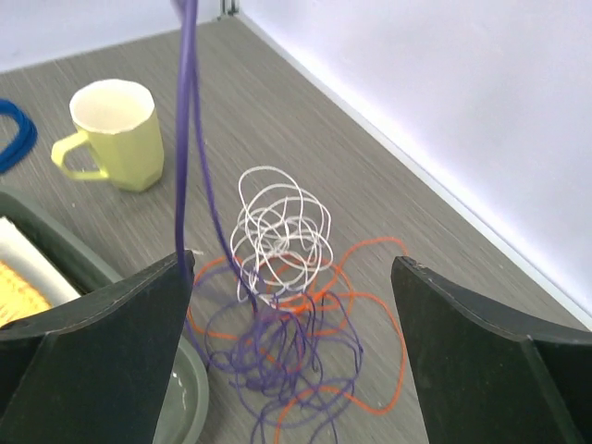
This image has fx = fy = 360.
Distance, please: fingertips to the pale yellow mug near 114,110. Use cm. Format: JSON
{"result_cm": 37.0}
